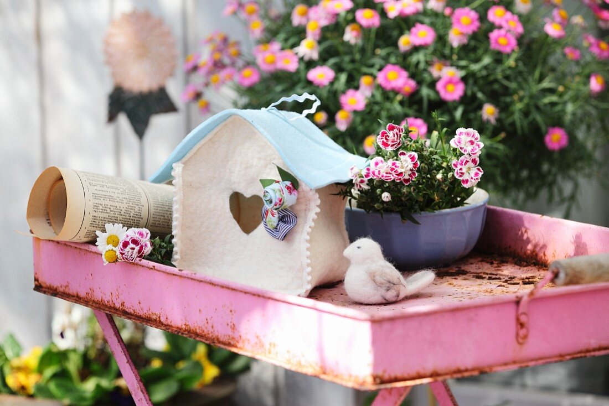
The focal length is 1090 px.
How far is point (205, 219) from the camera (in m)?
1.028
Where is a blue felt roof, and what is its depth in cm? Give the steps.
Pixel: (287, 141)
Endpoints: (186, 136), (365, 160)
Apparent span = √((365 - 186)² + (160 - 136)²) = 181 px
Physical span ≈ 16.9 cm
Distance = focal length · physical span / apparent span = 1090 · 16.9 / 181 = 101.8 cm
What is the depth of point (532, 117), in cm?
135.1
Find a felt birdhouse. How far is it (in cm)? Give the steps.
Pixel: (260, 199)
Endpoints: (196, 128), (335, 280)
Apparent span = √((335 - 196)² + (280 - 128)²) = 206 px
Physical span ≈ 19.2 cm
Distance = focal length · physical span / apparent span = 1090 · 19.2 / 206 = 101.6 cm
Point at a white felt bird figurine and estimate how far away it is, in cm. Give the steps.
Pixel: (378, 276)
Endpoints: (342, 254), (418, 290)
Apparent span = √((418 - 342)² + (290 - 254)²) = 84 px
Physical span ≈ 7.3 cm
Distance = focal length · physical span / apparent span = 1090 · 7.3 / 84 = 94.7 cm
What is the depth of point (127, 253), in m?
0.988
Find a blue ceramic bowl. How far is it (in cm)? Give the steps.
Pixel: (422, 237)
Endpoints: (349, 238), (481, 229)
Apparent span = √((481 - 349)² + (238 - 229)²) = 132 px
Physical span ≈ 12.8 cm
Distance = focal length · physical span / apparent span = 1090 · 12.8 / 132 = 105.7 cm
